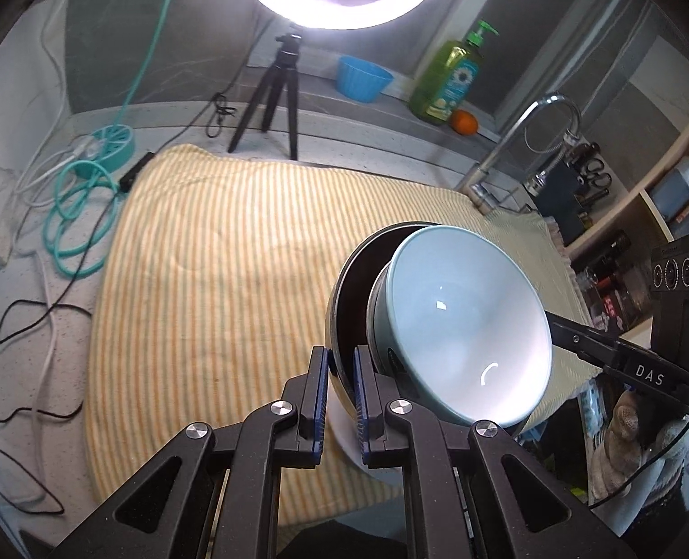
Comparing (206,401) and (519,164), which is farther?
(519,164)

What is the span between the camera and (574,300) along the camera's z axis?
20.02 inches

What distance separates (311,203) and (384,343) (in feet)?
0.863

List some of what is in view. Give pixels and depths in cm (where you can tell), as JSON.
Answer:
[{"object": "light blue bowl", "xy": [468, 325], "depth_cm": 14.5}, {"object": "striped towel", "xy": [238, 252], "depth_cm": 27.3}, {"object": "steel bowl", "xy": [335, 293]}]

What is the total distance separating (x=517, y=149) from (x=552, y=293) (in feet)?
1.676

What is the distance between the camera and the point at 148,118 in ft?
1.135

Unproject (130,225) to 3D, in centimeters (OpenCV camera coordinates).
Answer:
(-23.3, -6.0, 23.3)

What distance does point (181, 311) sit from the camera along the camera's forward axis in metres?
0.222

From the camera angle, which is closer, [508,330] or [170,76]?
[508,330]

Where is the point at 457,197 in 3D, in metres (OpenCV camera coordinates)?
(0.217, -0.157, 0.488)

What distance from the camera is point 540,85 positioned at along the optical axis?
534 millimetres

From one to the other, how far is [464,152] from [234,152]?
531mm

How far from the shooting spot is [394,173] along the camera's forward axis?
519mm

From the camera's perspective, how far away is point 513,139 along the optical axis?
391mm

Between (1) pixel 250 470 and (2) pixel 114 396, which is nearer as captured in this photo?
(1) pixel 250 470

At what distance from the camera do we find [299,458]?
67mm

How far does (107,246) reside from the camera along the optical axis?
9.61 inches

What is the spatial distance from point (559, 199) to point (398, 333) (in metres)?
0.822
